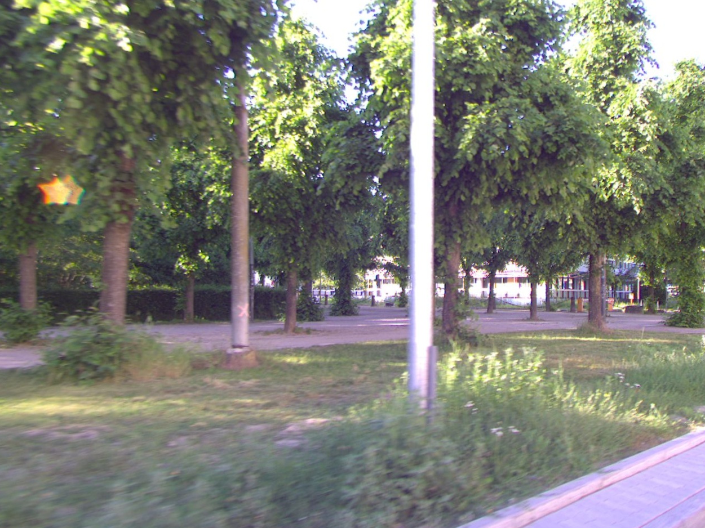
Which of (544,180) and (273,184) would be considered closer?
(544,180)

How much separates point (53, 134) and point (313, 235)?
9.12 m

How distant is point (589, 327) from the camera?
628 inches

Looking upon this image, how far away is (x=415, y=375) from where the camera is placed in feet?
27.1

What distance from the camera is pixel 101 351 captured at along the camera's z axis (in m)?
7.92

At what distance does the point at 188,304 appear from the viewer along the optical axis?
76.1ft

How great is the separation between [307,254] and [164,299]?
1238 cm

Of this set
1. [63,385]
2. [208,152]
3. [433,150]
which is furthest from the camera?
[208,152]

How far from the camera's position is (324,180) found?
12333 millimetres

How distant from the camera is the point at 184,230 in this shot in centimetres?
2131

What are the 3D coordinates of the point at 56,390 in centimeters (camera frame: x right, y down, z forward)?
(-368, 153, 726)

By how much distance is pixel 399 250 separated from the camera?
21.7 metres

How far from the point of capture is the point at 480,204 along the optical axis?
11730mm

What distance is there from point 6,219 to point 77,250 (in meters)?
12.6

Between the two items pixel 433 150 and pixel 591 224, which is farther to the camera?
pixel 591 224

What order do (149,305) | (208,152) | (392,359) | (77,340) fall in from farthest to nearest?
(149,305), (392,359), (208,152), (77,340)

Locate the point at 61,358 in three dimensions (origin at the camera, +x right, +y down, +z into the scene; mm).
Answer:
(-4035, 1279, 8099)

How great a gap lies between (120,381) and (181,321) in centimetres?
1572

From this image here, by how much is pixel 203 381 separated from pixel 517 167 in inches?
271

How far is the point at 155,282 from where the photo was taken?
28.4 metres

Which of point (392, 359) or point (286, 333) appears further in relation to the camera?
point (286, 333)

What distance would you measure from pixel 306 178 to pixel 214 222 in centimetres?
692

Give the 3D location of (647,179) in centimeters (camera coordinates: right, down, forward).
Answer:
(881, -244, 1619)
